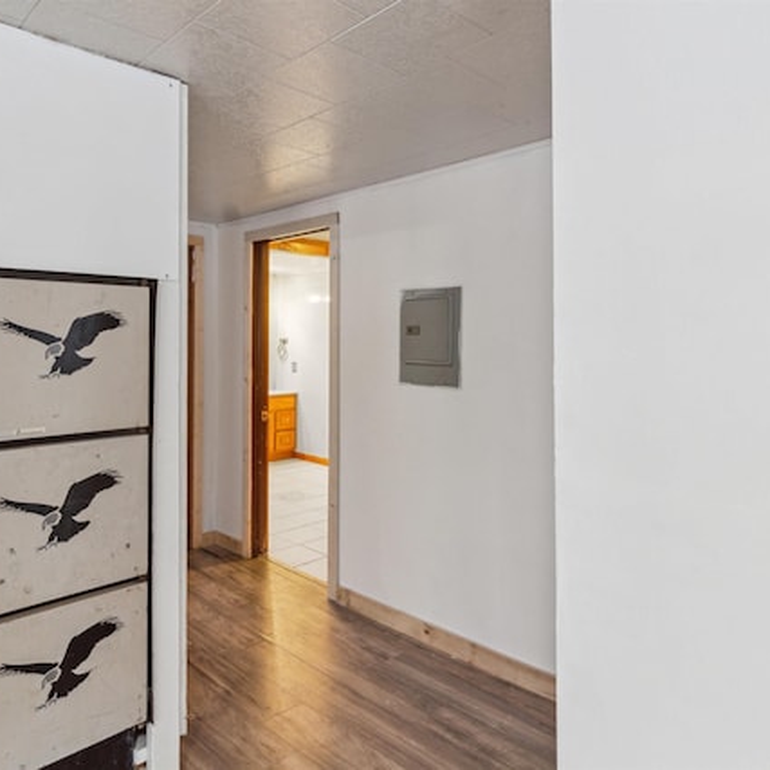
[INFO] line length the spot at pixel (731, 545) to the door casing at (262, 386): 12.0 feet
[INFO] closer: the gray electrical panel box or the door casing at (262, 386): the gray electrical panel box
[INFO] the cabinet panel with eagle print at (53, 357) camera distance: 7.2 feet
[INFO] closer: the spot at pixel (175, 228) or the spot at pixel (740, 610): the spot at pixel (740, 610)
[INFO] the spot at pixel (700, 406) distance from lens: 4.2 feet
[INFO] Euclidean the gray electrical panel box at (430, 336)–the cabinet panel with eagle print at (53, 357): 6.0 feet
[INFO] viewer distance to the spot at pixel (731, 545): 4.1 feet
